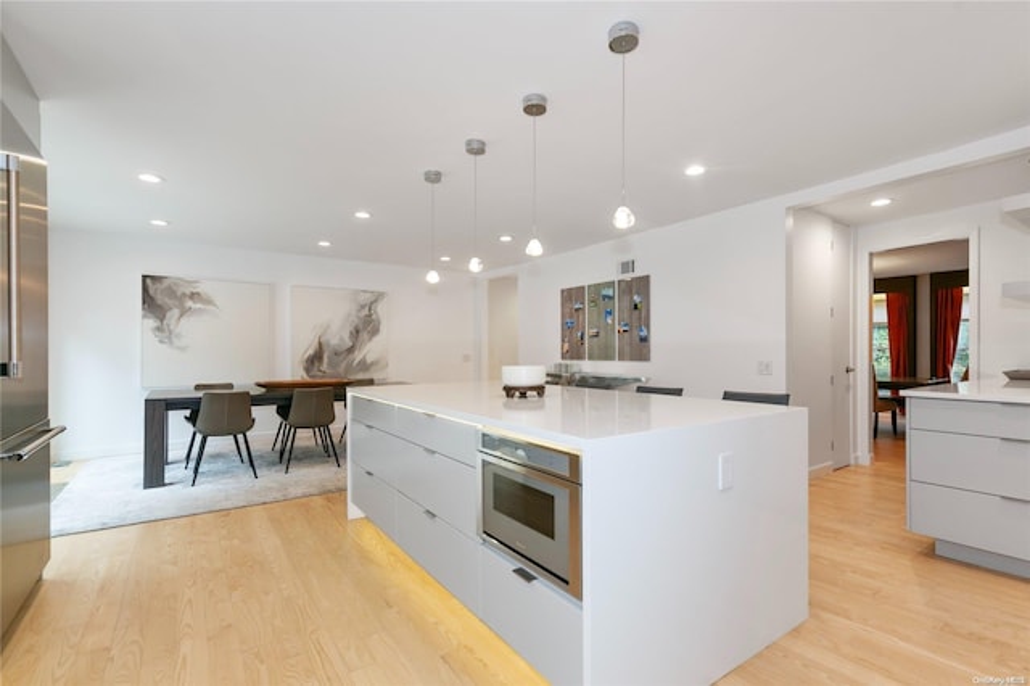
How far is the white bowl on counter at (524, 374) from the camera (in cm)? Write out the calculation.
Opposite edges: (501, 376), (546, 376)
Real span ≈ 23.1 cm
Span in the image = 546 − 501 = 45 px
Focal length ≈ 490 px
Distance from the camera = focal length × real span ÷ span in the image = 490 × 23.1 ÷ 45 = 251.5 cm
